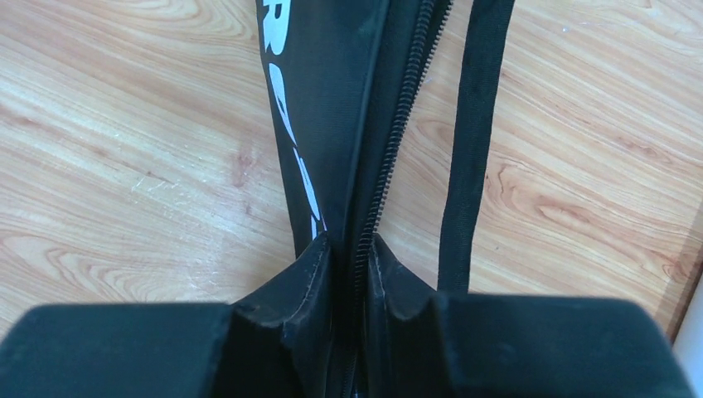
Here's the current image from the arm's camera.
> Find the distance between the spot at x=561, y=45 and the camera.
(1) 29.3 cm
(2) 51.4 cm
(1) 29.3 cm
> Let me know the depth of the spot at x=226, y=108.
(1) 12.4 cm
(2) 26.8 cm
(2) 26.8 cm
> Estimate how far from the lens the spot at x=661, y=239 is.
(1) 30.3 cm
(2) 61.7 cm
(1) 30.3 cm
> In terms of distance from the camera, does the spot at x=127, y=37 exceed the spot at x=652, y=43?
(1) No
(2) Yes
(1) No
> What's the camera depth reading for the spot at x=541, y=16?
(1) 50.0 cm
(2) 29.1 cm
(2) 29.1 cm
